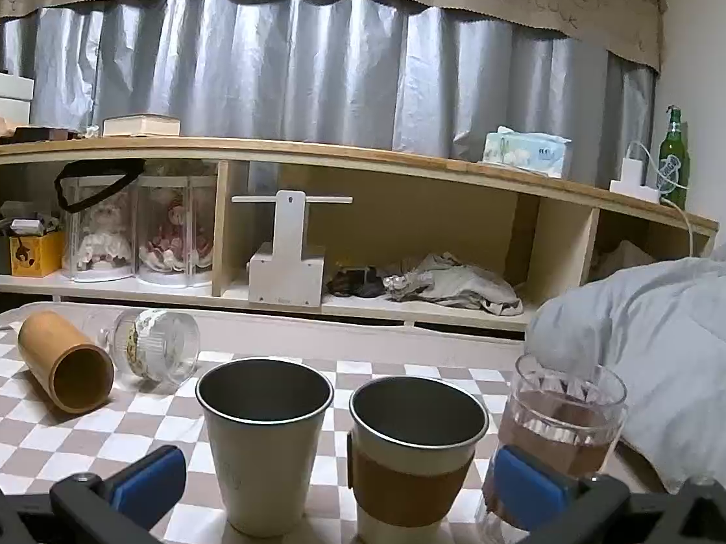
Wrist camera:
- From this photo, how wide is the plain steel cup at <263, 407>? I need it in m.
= 0.066
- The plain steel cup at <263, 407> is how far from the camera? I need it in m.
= 0.322
